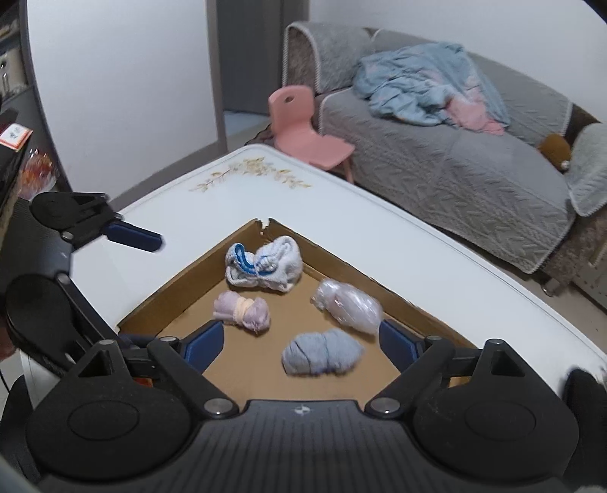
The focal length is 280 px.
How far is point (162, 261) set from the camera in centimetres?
37.5

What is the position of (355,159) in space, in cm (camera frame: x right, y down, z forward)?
(23.9, -43.7, 117.1)

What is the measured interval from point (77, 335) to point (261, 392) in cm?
19.2

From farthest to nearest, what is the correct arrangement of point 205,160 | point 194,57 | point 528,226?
1. point 205,160
2. point 194,57
3. point 528,226

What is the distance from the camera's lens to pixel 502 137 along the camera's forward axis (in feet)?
3.161

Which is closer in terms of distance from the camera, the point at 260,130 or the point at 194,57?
the point at 194,57

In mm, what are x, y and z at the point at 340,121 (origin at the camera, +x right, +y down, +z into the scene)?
(167, -590, 1104)

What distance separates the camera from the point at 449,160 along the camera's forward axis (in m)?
0.898

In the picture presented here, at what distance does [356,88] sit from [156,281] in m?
1.224

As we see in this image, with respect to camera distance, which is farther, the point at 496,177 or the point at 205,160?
the point at 205,160

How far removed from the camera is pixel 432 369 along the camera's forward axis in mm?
71

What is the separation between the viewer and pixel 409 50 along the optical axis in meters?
1.038

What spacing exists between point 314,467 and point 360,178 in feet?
4.160

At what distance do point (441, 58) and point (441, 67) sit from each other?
0.072 meters

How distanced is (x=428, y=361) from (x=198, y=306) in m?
0.298

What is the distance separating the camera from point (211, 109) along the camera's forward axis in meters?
1.306

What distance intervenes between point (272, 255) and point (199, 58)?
1.318 meters

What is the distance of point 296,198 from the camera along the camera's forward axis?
1.559 feet

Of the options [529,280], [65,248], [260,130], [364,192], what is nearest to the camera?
[65,248]

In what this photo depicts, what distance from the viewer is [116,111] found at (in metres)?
0.907

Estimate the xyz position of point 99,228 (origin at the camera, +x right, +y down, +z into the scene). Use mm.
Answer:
(-157, -25, 180)

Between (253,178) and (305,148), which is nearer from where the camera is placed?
(253,178)

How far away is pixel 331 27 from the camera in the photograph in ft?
3.290
